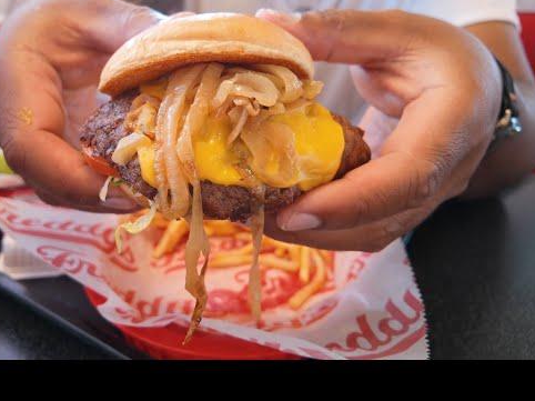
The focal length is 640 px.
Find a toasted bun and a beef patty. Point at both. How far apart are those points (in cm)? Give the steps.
Toasted bun: at (203, 49), depth ≈ 30.8 cm
Beef patty: at (211, 192), depth ≈ 32.4 cm
Offset in the image plane ≈ 7.1 cm
Depth offset = 32.4 − 30.8 = 1.6 cm
Total distance = √(offset in the image plane² + depth offset²) = √(7.1² + 1.6²) = 7.3 cm
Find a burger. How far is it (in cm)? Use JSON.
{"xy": [215, 129], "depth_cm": 32.2}
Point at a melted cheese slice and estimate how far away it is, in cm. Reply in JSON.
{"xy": [306, 144], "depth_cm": 33.2}
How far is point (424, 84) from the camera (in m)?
0.370
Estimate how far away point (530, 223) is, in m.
0.543
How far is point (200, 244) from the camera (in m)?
0.326
